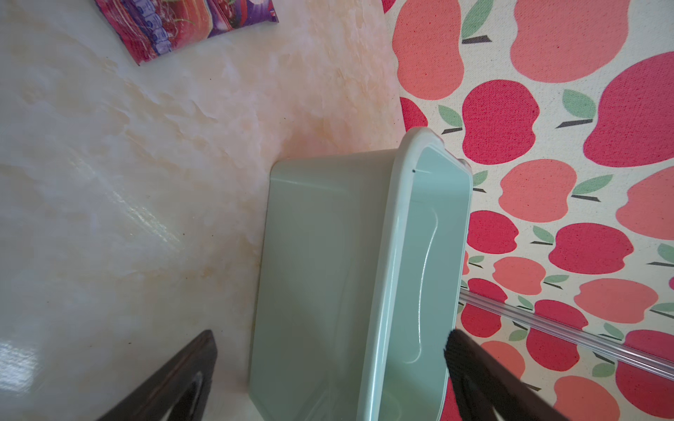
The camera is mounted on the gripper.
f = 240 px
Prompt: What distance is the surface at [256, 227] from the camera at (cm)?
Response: 30.1cm.

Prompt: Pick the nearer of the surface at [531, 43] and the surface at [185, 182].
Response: The surface at [185, 182].

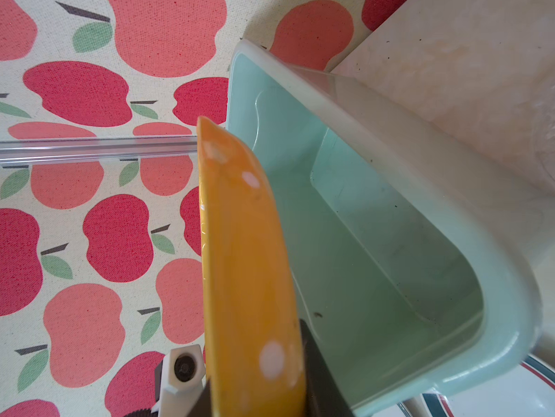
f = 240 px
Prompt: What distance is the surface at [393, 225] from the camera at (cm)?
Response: 34.7cm.

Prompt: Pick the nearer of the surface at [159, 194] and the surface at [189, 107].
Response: The surface at [189, 107].

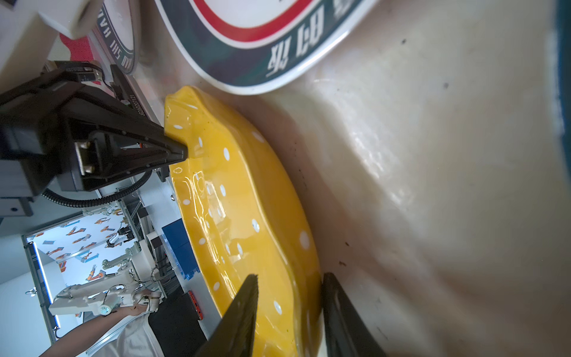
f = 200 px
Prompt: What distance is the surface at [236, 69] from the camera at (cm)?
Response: 9.1cm.

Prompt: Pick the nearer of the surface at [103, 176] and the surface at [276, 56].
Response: The surface at [276, 56].

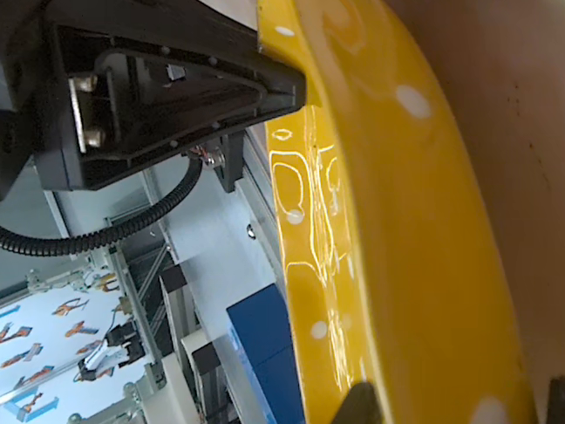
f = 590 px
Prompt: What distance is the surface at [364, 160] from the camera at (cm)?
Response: 9.6cm.

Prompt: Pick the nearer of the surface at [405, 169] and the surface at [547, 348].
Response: The surface at [405, 169].

